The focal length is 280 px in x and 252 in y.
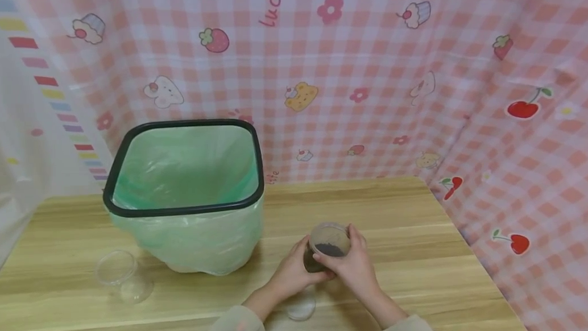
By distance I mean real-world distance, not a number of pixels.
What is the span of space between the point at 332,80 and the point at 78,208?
64.0 centimetres

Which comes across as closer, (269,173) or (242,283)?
(242,283)

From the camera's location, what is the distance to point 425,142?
2.376ft

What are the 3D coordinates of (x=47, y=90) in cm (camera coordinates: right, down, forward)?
(-43.2, -14.7, 47.8)

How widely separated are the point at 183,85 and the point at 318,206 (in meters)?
0.45

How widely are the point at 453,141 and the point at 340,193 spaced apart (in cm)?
29.0

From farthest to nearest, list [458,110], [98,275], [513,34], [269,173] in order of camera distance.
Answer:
[269,173] > [458,110] > [513,34] > [98,275]

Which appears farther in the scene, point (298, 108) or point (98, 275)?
point (298, 108)

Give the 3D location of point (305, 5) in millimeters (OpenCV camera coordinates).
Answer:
(16, -265, 445)

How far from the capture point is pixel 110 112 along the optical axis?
1.588ft

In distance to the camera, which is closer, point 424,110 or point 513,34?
point 513,34

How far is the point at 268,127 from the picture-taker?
61.6 centimetres

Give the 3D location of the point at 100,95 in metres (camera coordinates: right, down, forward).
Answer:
(-0.313, -0.126, 0.446)

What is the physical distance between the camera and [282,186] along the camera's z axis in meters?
0.77

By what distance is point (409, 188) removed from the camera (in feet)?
2.60

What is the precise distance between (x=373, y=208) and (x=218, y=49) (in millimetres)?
533

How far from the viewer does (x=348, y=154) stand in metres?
0.72

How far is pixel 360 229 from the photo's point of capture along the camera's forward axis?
27.26 inches

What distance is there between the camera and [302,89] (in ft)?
1.82

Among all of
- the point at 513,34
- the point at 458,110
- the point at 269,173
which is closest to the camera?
the point at 513,34

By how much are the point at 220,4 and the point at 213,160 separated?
277 mm

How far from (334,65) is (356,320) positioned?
51.8 cm

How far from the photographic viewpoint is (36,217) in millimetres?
615
